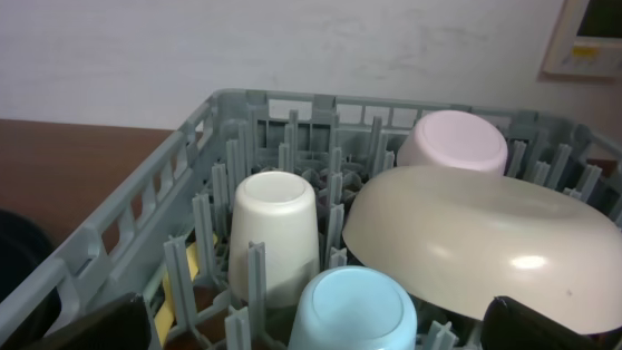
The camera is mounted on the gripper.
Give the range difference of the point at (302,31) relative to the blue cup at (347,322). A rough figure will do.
Approximately 40 centimeters.
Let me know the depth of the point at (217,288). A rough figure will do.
Approximately 31 centimeters.
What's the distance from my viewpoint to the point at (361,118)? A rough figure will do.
Approximately 54 centimeters.
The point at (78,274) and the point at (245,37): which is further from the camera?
The point at (245,37).
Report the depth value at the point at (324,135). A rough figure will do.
Approximately 54 centimeters.
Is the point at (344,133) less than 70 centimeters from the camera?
Yes.
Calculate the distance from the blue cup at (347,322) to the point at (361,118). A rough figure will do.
Approximately 41 centimeters.
